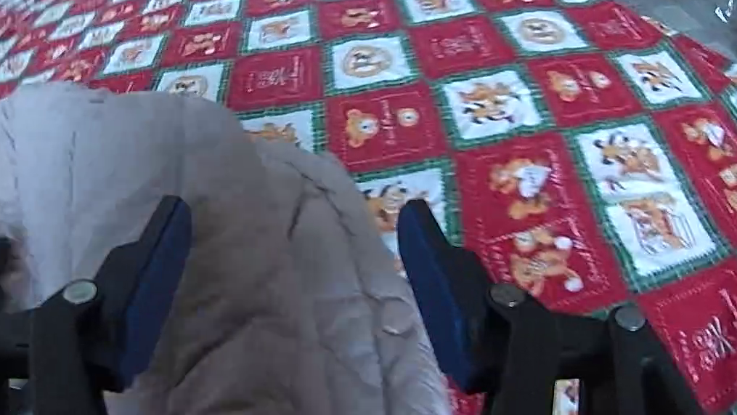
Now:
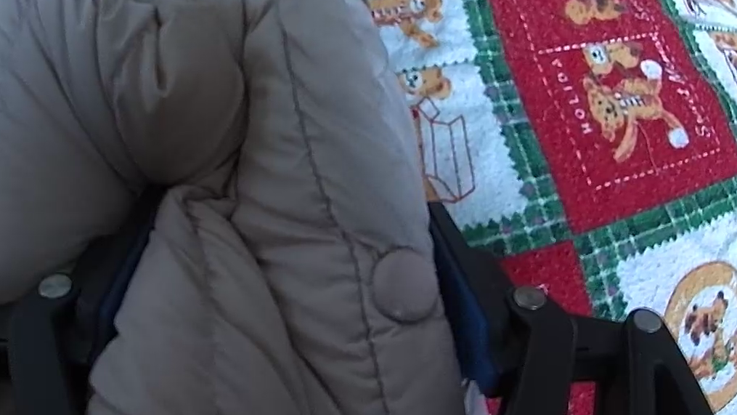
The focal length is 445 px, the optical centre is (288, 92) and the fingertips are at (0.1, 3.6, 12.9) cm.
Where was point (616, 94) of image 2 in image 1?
[533, 262]
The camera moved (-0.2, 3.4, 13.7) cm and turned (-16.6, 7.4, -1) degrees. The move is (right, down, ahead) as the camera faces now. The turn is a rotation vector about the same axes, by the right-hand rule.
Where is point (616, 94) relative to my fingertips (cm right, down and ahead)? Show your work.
In image 1: (533, 262)
Lens distortion: large, but it has little effect on this depth
With the camera's turn undone = (533, 262) rotated by (16.6, -7.4, 1) degrees = (449, 123)
Disparity in x = 449 - 616 = -167 px
Pixels from centre = 449 - 288 = 161 px
Depth = (focal length · move right - pixels from centre · move ahead) / disparity = (445 · (-0.2) - 161 · 13.7) / (-167) = (-89 - 2205.7) / (-167) = -2294.7 / (-167) = 13.7 cm
Right of the camera ≈ 12.5 cm
Down from the camera ≈ 0.0 cm
Offset = (right, down, depth) - fingertips = (12.5, 0.0, 13.7) - (0.1, 3.6, 12.9) = (12.4, -3.6, 0.8) cm
Between the fingers? no
